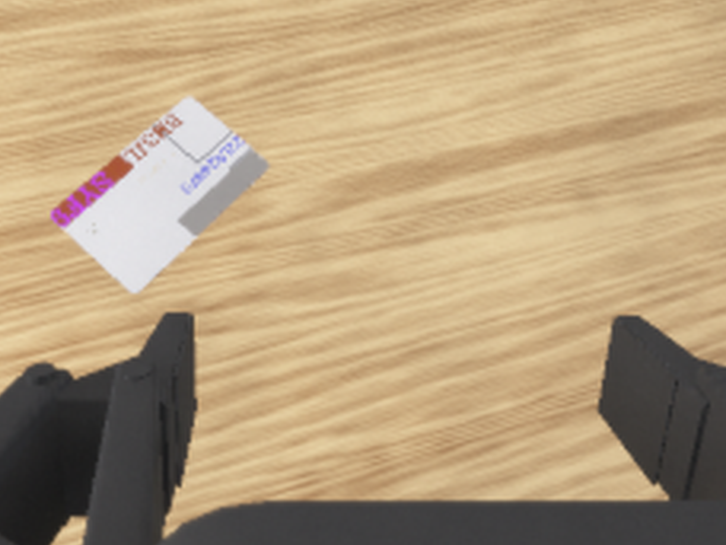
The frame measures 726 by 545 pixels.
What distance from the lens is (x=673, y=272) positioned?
33.9 cm

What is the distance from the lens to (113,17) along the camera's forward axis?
32.8 centimetres

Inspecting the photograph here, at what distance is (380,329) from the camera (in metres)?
0.30

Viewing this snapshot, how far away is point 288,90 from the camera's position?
1.092ft

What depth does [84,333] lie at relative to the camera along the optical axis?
0.28 metres

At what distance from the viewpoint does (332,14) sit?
0.35 m

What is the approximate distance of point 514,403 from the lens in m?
0.30
